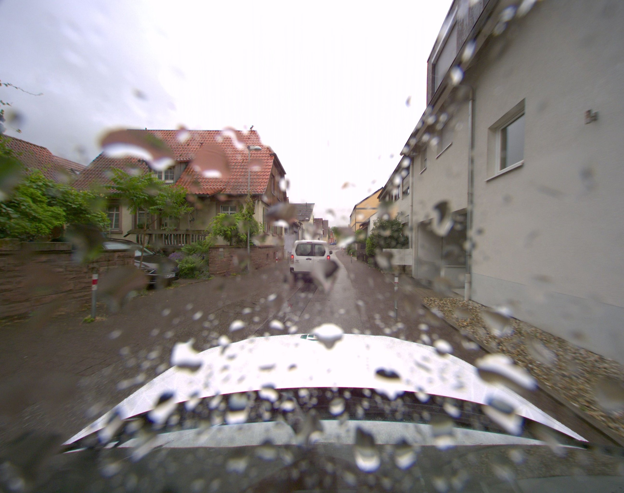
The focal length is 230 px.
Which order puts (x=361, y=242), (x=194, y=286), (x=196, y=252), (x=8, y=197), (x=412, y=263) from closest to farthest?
(x=8, y=197) < (x=194, y=286) < (x=196, y=252) < (x=412, y=263) < (x=361, y=242)

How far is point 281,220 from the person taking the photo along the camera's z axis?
2067 centimetres

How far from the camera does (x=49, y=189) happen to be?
297 inches

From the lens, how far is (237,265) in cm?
1139

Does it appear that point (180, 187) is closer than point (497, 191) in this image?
No

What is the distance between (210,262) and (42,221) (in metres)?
4.75

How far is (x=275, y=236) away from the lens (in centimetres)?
1825

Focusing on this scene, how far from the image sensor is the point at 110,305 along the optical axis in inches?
178

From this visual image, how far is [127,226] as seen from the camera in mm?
13468

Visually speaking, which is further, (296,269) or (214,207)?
(214,207)

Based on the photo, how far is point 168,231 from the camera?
11822mm

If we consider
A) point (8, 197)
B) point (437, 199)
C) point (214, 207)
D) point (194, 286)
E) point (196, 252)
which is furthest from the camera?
point (214, 207)

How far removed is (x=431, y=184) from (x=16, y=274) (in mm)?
12014

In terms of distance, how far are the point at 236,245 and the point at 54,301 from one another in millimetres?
7050

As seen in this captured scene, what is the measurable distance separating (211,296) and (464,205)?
7.88m

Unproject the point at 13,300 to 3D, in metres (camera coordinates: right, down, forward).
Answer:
(-5.62, 1.01, 4.34)

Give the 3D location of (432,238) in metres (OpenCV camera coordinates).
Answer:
(5.95, -0.31, 11.98)

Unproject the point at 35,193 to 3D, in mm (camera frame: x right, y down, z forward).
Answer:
(-7917, -1437, 6583)

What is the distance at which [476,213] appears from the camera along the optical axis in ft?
20.5

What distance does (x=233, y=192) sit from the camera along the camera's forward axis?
522 inches

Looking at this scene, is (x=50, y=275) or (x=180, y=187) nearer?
(x=50, y=275)

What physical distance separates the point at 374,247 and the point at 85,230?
52.1ft

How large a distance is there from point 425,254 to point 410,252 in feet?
2.39
